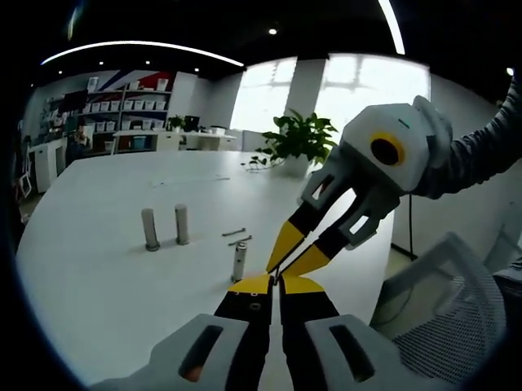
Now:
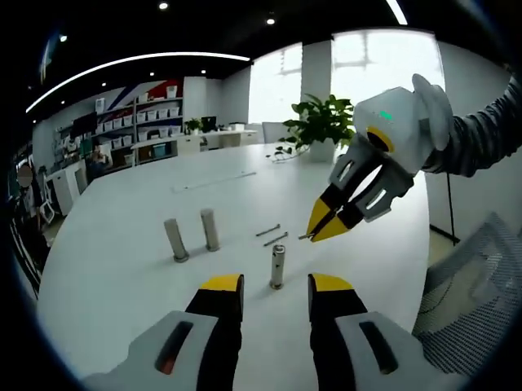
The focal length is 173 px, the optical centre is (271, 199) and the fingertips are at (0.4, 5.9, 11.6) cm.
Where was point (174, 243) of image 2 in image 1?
[148, 232]
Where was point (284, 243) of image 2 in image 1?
[246, 242]
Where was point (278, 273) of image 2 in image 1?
[239, 268]
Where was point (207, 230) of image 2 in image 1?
[179, 225]
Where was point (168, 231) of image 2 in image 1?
[144, 220]
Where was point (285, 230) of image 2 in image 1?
[249, 233]
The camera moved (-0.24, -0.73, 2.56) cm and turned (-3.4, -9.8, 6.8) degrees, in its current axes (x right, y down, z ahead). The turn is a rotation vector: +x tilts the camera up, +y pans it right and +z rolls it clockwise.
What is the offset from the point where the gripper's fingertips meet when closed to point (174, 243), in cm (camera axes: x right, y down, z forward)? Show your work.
Match in image 1: (148, 232)
Lens distortion: too large to triangulate
Depth ≈ 20.5 cm
Right of the camera ≈ -13.4 cm
Down from the camera ≈ 6.0 cm
Offset = (right, down, depth) - fingertips = (-13.4, 6.0, 20.5) - (0.4, 5.9, 11.6) = (-13.8, 0.1, 8.9) cm
Between the fingers? no
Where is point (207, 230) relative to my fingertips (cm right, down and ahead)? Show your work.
Match in image 1: (179, 225)
Lens distortion: too large to triangulate
Depth ≈ 23.4 cm
Right of the camera ≈ -9.2 cm
Down from the camera ≈ 4.5 cm
Offset = (right, down, depth) - fingertips = (-9.2, 4.5, 23.4) - (0.4, 5.9, 11.6) = (-9.6, -1.4, 11.8) cm
Between the fingers? no
